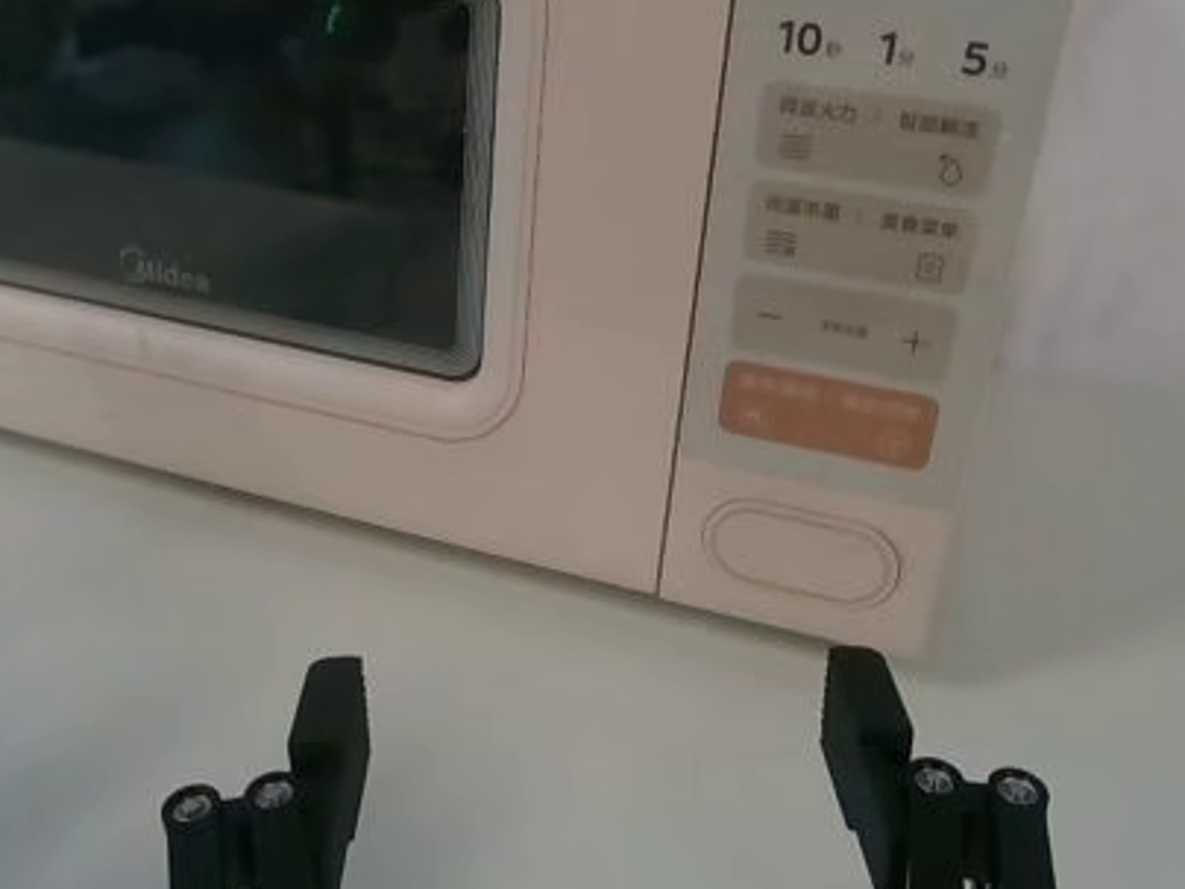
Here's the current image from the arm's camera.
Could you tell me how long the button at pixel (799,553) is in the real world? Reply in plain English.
My estimate is 5.7 cm.
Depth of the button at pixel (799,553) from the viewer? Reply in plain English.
About 33.8 cm from the camera.
